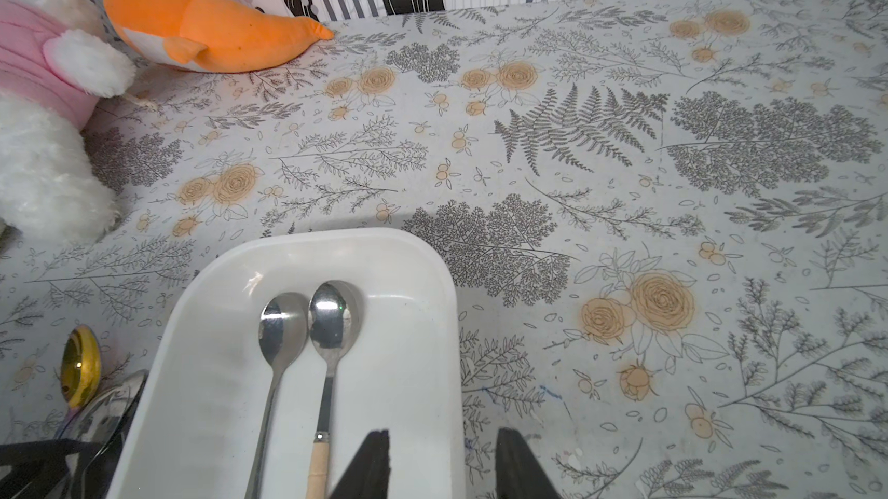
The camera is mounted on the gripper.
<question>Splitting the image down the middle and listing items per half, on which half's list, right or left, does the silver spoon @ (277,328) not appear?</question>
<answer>right</answer>
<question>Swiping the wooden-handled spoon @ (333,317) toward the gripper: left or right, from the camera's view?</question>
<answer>right</answer>
